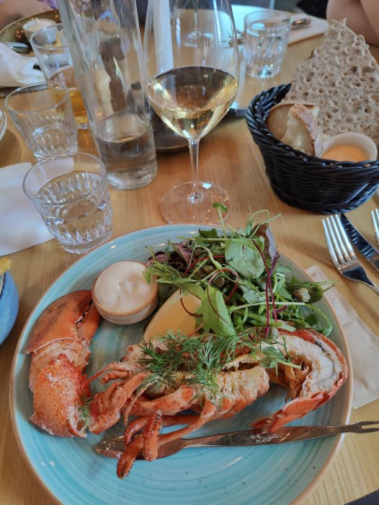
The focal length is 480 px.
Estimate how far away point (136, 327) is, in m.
0.414
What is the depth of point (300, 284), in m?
0.405
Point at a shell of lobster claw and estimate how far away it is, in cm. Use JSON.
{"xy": [61, 363], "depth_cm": 36.8}
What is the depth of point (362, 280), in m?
0.429
